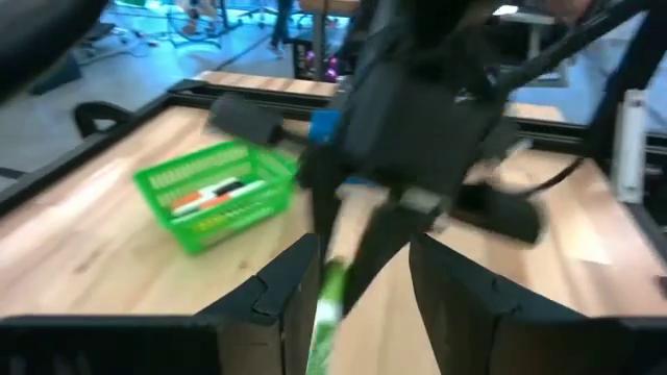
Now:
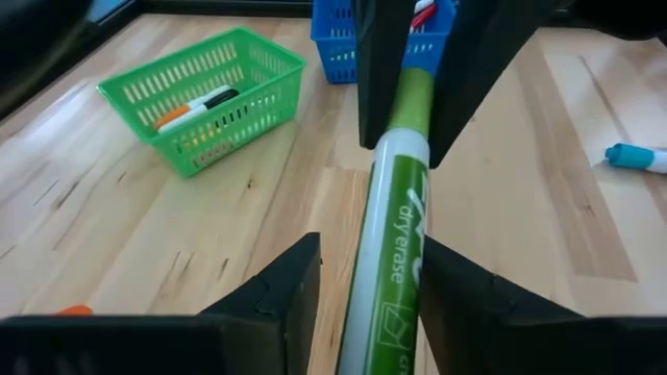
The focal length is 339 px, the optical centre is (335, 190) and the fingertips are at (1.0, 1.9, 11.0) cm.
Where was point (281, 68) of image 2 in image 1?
[282, 170]
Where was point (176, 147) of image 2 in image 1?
[187, 231]
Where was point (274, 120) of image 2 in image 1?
[269, 213]
